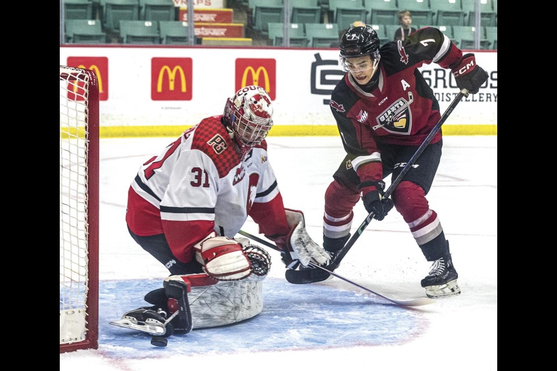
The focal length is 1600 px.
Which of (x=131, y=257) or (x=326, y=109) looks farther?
(x=326, y=109)

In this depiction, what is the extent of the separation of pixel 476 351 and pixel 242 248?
2.47 ft

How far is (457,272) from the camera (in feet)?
20.9

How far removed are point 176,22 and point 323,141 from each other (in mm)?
1660

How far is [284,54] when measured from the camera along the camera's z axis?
46.3 feet

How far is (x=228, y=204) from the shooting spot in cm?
505

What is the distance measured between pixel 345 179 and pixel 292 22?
8.29m

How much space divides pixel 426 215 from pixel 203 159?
1.43 m

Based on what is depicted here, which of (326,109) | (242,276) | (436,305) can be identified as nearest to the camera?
(242,276)

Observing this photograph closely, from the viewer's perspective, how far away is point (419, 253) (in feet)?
23.6

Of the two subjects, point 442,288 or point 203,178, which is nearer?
point 203,178

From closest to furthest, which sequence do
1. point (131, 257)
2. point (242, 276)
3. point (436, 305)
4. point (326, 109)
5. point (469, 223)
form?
point (242, 276)
point (436, 305)
point (131, 257)
point (469, 223)
point (326, 109)

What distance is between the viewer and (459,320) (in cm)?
530

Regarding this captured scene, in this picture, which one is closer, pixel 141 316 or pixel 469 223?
pixel 141 316

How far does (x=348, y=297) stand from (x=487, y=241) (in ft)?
6.00

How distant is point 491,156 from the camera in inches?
498

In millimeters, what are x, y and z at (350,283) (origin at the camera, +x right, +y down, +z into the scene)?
(273, 372, 6082)

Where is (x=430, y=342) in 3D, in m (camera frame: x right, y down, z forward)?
(0.46, 0.48, 4.84)

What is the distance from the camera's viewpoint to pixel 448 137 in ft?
48.6

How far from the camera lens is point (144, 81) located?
1349 cm

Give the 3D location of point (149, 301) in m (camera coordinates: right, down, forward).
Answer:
(-0.40, 0.36, 4.93)

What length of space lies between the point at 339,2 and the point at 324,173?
466 cm

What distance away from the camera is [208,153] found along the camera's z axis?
15.4 feet
